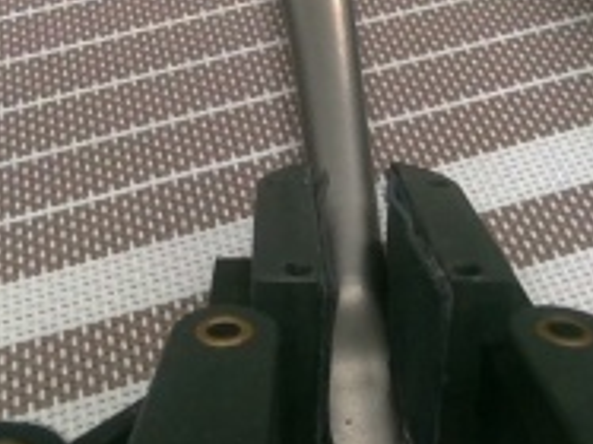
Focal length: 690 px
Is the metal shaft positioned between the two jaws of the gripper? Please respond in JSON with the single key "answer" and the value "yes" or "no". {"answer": "yes"}
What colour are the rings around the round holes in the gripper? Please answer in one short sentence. The rings are a dull gold colour.
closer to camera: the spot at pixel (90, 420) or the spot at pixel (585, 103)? The spot at pixel (90, 420)
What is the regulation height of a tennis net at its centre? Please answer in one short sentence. The regulation height of a tennis net at its centre is 3 feet, or about 0.914 metres.
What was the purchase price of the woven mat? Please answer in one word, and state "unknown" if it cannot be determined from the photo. Unknown
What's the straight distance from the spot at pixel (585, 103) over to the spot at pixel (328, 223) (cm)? Approx. 6.1 centimeters
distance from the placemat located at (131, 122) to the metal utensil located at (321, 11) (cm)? Approx. 4.2 centimeters
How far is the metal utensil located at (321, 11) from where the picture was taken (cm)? Approx. 12.9 centimeters
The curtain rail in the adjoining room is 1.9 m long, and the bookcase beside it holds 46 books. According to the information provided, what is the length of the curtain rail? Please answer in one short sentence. The curtain rail is 1.9 m long.
